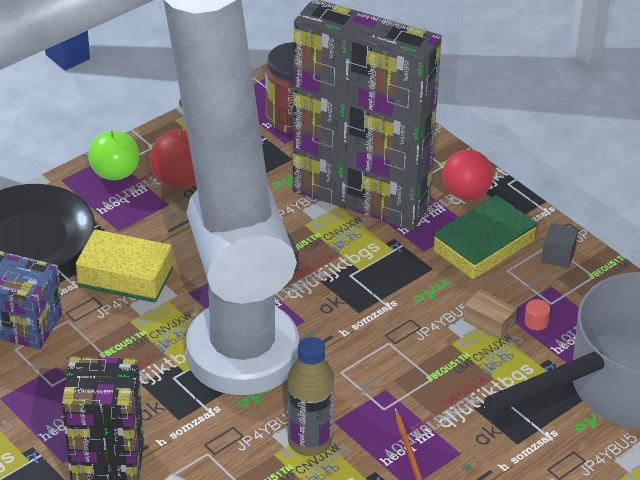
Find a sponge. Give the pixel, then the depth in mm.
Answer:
(124, 265), 2354 mm

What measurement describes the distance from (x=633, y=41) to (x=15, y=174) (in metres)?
1.26

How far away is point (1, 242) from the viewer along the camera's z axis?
95.89 inches

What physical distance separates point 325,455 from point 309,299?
256mm

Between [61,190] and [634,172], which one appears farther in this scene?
[634,172]

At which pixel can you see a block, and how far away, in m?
(559, 245), 2.401 m

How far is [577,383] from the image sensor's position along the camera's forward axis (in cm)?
225.6

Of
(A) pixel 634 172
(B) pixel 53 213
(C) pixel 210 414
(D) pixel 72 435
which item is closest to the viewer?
(D) pixel 72 435

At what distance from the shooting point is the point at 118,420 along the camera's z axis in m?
2.06

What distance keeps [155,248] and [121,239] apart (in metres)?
0.05

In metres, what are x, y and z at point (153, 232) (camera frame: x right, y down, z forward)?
(-0.214, -0.010, 2.460)

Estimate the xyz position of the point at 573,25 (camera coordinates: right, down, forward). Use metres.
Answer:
(0.497, -0.421, 3.744)

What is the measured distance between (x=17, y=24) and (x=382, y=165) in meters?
0.68

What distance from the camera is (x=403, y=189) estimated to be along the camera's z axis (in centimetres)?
243.0

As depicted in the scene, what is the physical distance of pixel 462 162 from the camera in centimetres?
247.3

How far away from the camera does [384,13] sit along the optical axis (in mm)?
3883

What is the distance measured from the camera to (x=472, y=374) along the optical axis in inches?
89.87

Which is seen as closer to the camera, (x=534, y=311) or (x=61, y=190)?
(x=534, y=311)

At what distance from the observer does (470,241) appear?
2.41 meters
